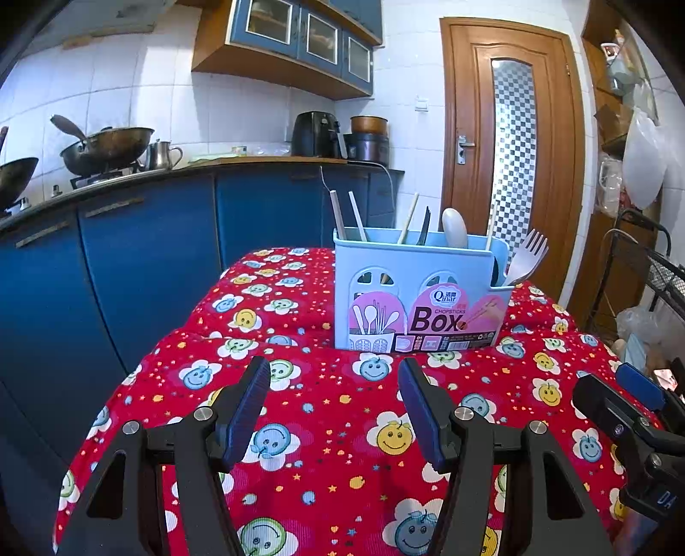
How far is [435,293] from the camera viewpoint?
22.3 cm

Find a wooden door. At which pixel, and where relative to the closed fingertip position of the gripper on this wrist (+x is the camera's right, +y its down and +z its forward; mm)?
(510,149), offset (970, -839, 952)

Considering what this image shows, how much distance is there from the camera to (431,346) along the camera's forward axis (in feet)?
0.82

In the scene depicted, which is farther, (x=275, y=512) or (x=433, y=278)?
(x=433, y=278)

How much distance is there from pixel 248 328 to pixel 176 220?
0.45 m

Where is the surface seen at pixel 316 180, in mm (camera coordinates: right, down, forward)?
(-76, -426, 935)

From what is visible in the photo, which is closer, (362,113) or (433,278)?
(433,278)

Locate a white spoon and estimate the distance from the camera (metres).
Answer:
(454,228), 0.254 metres

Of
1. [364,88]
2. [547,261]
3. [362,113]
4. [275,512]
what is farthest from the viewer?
[362,113]

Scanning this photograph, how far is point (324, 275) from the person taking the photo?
41.9 cm

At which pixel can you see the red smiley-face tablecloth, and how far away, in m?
(334, 428), 0.171 m

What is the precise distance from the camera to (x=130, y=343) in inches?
20.42

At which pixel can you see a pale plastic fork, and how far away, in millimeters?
(528, 254), 216 millimeters

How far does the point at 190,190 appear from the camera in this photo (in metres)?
0.56

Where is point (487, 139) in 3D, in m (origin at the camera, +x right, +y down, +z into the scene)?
(0.854, -0.871, 1.130)

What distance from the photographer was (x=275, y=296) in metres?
0.35

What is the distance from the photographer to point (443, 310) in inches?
9.08

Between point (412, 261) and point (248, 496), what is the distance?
211 millimetres

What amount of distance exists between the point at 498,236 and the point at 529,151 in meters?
0.56

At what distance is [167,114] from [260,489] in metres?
1.27

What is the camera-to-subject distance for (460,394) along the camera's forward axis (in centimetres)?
19.3

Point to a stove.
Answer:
(107, 176)
